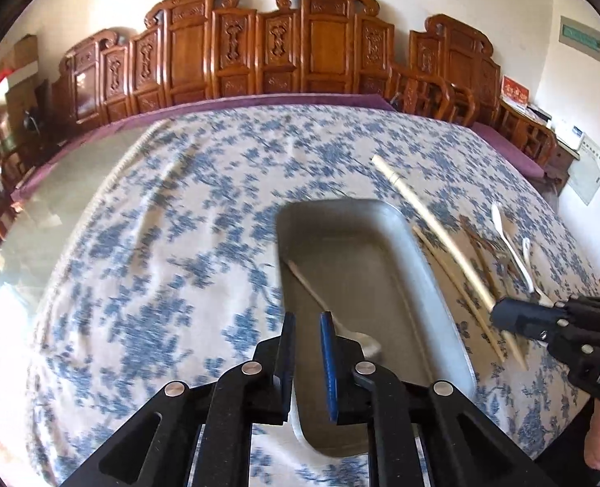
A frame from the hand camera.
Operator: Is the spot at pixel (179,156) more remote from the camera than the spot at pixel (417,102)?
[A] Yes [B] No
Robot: B
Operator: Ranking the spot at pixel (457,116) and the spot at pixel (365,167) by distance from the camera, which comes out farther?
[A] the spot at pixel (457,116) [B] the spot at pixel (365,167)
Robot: A
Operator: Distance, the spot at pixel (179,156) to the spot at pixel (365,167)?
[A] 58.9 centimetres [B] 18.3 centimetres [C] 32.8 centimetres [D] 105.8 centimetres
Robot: C
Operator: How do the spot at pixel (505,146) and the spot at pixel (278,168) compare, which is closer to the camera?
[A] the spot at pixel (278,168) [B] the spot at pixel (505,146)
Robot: A
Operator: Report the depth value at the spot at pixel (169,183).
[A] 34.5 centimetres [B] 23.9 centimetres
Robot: A
